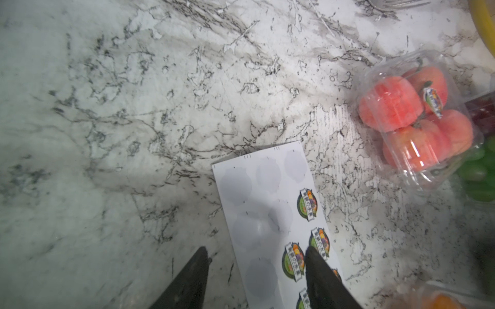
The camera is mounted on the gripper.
If the image were mirrored left to right before planning, on which side, left or right, would the red-fruit box @ 410,101 appear? Left
Say the red-fruit box @ 410,101 is blown rightward. Does it drift toward the edge or the middle of the image? The edge
